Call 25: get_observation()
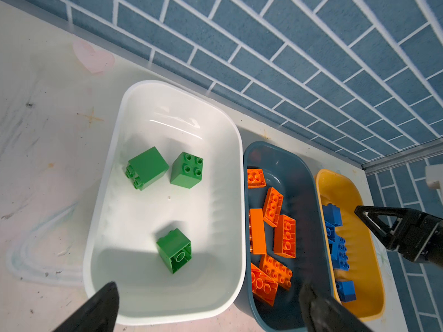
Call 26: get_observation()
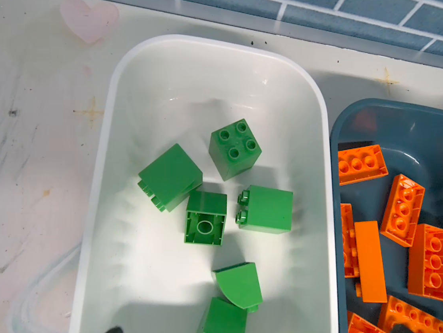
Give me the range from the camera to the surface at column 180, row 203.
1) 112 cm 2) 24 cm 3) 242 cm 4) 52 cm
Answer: 2
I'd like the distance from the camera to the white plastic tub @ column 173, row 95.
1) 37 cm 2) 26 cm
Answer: 2
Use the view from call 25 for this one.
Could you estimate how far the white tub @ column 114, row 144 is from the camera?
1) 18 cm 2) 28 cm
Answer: 1
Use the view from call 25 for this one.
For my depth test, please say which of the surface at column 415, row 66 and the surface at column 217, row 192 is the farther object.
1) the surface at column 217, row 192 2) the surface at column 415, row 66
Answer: 2
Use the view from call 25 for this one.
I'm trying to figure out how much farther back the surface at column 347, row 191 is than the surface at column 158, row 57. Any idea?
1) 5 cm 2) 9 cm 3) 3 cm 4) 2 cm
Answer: 2
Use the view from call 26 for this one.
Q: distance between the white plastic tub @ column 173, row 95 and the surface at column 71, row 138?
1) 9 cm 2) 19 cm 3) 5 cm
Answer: 1
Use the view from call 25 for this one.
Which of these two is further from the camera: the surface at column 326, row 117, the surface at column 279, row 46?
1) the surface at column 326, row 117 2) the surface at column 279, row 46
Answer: 1
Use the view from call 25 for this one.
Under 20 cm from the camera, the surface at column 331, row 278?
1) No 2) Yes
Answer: 1
